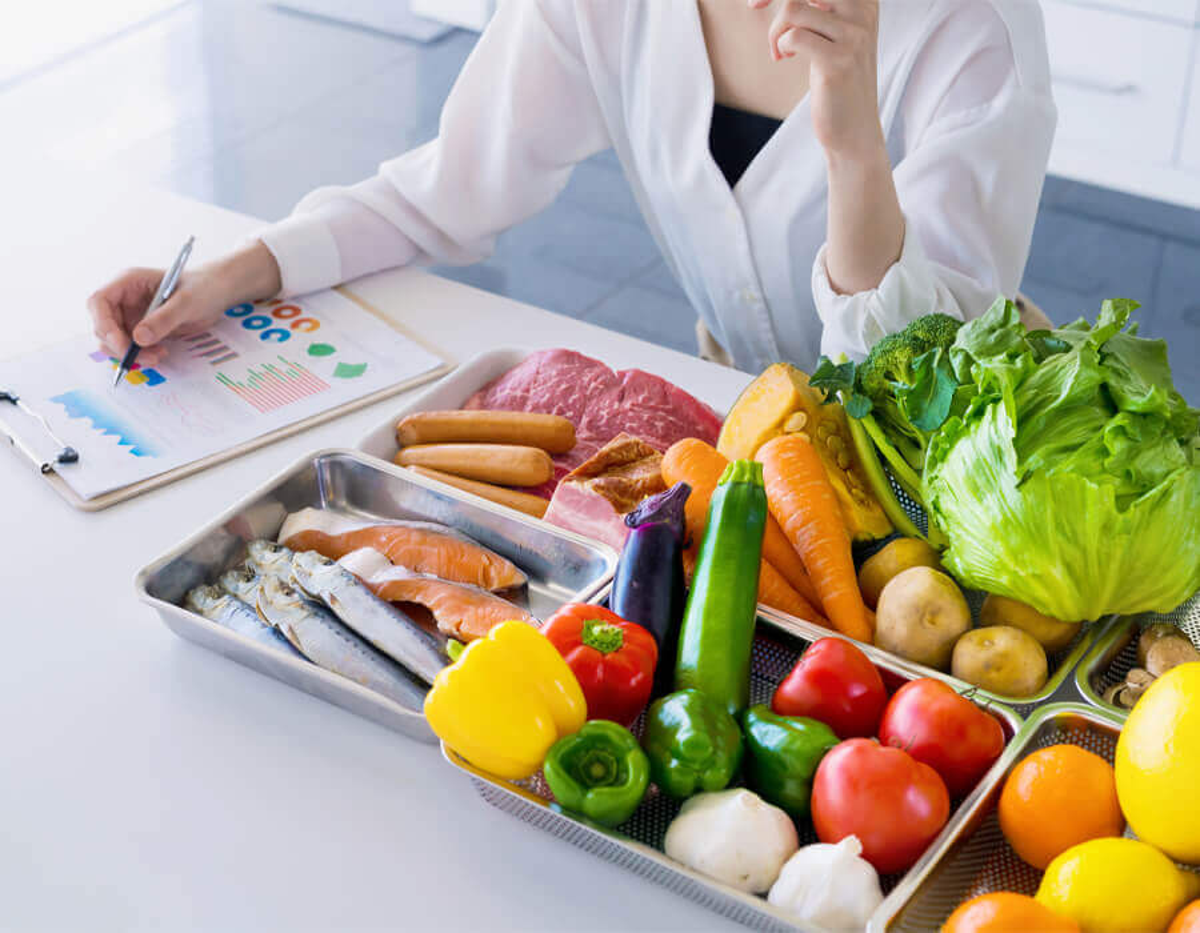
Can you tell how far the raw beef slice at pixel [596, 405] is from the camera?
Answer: 145 cm
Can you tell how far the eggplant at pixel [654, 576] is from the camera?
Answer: 118 cm
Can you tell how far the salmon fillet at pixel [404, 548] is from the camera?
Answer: 129 cm
